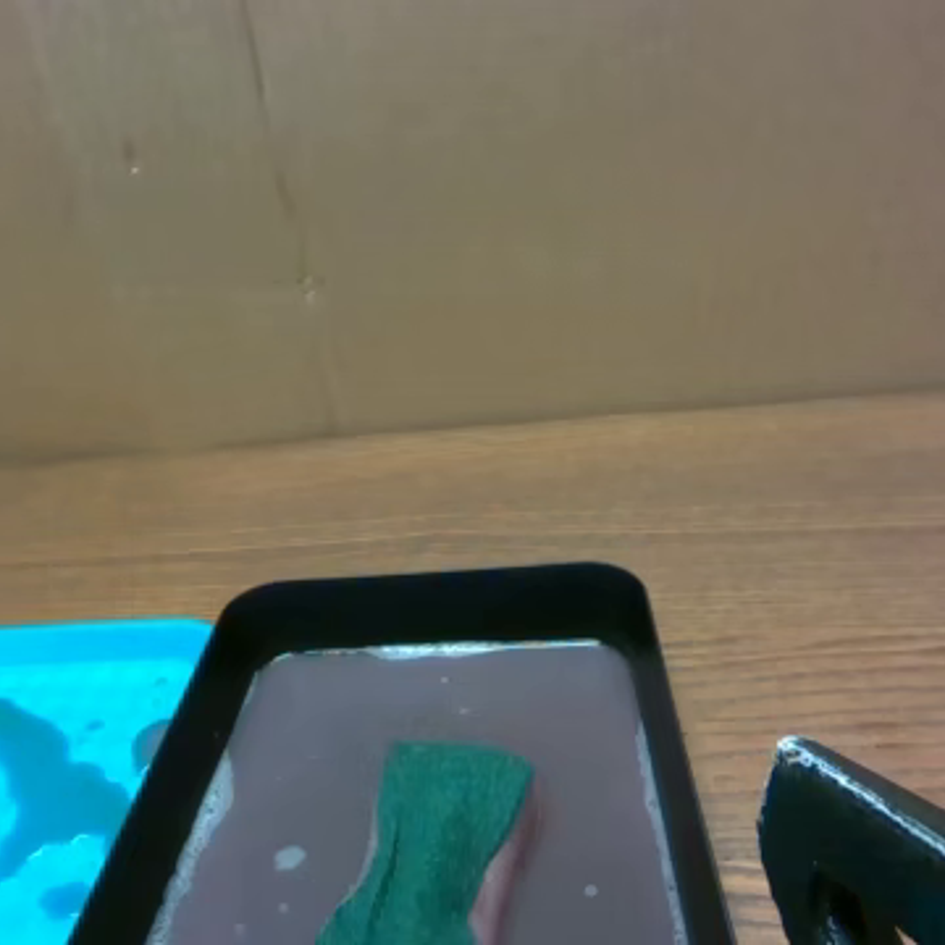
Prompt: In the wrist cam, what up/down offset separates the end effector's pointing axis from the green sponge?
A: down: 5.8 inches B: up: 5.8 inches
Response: A

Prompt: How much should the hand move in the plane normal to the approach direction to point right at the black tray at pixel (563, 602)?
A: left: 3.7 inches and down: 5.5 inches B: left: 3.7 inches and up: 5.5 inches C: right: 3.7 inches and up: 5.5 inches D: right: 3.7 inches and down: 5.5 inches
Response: D

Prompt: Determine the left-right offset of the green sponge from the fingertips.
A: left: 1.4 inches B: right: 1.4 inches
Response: B

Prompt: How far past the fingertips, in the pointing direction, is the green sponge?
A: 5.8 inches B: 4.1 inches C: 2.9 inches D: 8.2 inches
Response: A

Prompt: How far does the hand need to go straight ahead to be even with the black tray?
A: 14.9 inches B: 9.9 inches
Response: B

